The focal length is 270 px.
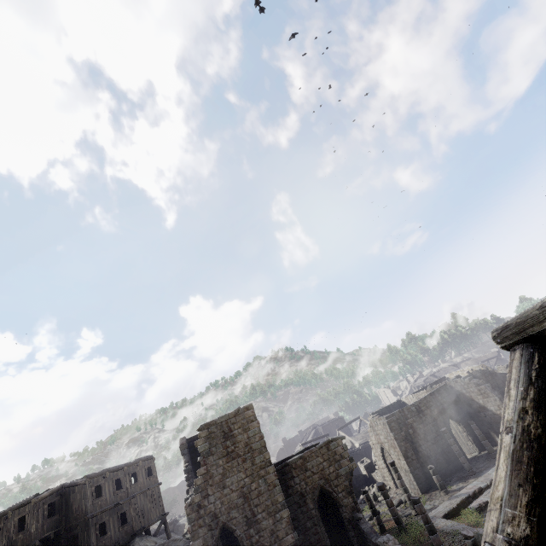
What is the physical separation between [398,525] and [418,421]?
13464 millimetres

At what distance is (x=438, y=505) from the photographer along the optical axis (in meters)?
22.6

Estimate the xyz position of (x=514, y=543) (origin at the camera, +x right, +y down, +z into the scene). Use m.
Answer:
(2.38, 2.68, 2.70)

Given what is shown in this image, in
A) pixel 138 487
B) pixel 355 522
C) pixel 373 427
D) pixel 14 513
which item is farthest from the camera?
pixel 373 427

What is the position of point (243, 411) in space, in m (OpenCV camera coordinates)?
(-2.21, 10.42, 20.52)

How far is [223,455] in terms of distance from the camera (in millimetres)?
18844

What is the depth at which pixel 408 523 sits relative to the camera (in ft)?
68.7

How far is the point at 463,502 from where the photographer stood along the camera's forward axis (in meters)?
21.0

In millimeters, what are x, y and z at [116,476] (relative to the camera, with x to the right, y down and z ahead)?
(-14990, 19483, 26141)

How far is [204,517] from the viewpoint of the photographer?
1697 cm

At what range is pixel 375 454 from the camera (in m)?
32.1

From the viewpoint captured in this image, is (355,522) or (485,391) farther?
(485,391)

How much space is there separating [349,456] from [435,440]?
14431mm

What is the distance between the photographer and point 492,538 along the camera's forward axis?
2.86m

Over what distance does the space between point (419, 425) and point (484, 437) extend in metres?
5.67

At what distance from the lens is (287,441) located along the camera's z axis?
73.0m

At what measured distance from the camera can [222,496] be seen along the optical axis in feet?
57.8

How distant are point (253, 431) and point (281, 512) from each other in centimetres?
491

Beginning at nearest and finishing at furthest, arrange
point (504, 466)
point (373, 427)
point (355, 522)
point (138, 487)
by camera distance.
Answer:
point (504, 466)
point (355, 522)
point (138, 487)
point (373, 427)

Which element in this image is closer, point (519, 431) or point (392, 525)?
point (519, 431)

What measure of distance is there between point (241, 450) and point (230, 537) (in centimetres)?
778

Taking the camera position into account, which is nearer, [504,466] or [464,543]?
[504,466]

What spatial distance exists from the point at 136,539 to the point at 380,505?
23116 mm
